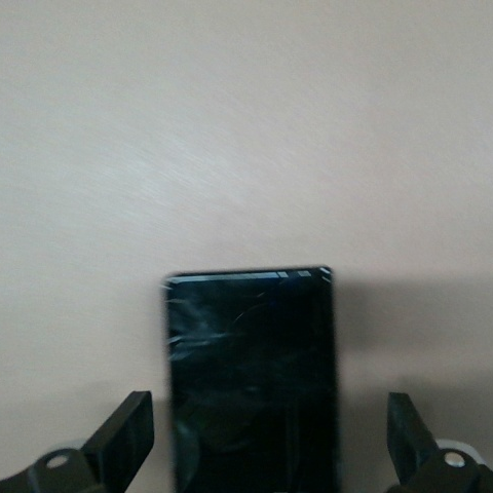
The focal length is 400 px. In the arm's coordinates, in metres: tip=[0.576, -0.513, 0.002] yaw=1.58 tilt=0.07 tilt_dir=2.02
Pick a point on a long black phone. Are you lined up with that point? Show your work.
Long black phone: at (253, 375)
Spot straight below the gripper: (270, 401)
Error right in the picture ≈ -0.006 m
Error up in the picture ≈ 0.020 m
Picture right, in the arm's axes = (cos(yaw), sin(yaw)) = (cos(1.58), sin(1.58)) = (-0.009, 1.000)
Picture up, in the arm's axes = (-sin(yaw), cos(yaw)) = (-1.000, -0.009)
Move = error right × picture right + error up × picture up = -0.006 × (-0.009, 1.000) + 0.020 × (-1.000, -0.009) = (-0.020, -0.006) m
New position = tip + move = (0.576, -0.513) + (-0.020, -0.006) = (0.556, -0.519) m
Distance to move = √((-0.020)² + (-0.006)²) = 0.021 m
Lined up (within 0.02 m)? 0.021 ≥ 0.02, so no
